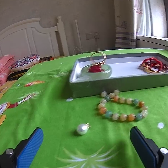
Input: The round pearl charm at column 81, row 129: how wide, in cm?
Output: 1.4 centimetres
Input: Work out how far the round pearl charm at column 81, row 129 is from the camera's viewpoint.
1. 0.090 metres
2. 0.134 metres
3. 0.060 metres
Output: 2.
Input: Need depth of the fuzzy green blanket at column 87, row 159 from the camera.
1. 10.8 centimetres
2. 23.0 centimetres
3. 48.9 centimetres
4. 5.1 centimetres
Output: 1.
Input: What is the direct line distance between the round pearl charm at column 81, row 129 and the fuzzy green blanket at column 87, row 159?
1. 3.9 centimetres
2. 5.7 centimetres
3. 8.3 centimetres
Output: 1.
